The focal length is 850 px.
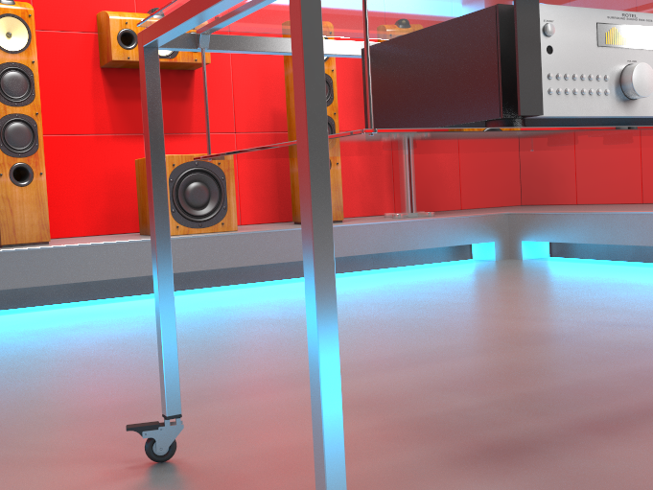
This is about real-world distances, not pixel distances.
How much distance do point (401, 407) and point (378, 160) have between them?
3519 millimetres

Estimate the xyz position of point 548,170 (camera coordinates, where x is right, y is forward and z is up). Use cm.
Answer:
(140, 533, 47)

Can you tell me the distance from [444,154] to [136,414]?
3862mm

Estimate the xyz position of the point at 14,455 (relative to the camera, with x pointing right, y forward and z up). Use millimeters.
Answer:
(-524, 1449, -353)

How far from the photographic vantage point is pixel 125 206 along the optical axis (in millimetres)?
4319

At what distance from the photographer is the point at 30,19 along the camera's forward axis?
357 centimetres

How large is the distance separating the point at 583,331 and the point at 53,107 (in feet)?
9.44

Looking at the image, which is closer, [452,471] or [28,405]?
[452,471]

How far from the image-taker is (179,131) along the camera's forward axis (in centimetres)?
444

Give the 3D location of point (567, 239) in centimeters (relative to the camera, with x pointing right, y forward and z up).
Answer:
(118, 414, 3)

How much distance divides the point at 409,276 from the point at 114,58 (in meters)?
1.73

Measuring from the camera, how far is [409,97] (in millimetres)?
1234

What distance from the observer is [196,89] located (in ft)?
14.7

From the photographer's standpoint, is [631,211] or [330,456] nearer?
[330,456]

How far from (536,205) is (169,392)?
440 cm

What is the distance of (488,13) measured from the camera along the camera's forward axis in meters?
1.07

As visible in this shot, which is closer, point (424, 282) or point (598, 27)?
point (598, 27)

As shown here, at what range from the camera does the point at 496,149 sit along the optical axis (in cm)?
152

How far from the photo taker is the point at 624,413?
1.48m

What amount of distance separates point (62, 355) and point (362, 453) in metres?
1.29

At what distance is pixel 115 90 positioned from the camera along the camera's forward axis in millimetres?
4278

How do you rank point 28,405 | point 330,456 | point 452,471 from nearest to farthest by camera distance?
point 330,456
point 452,471
point 28,405

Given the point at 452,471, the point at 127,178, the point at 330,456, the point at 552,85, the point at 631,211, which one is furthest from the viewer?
the point at 127,178
